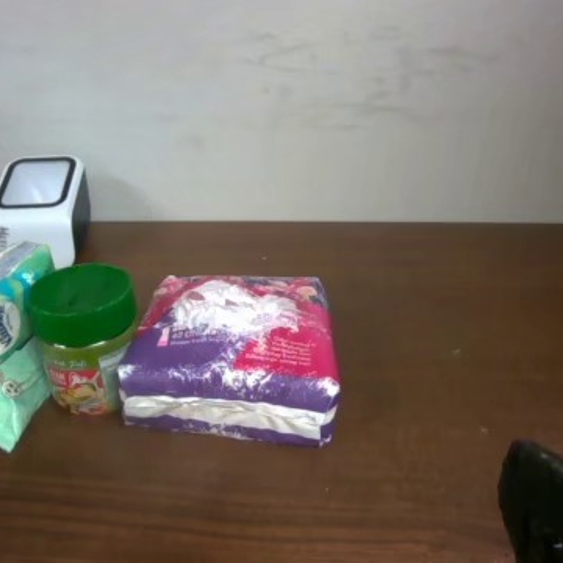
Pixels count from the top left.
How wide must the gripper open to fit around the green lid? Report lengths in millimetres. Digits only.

62

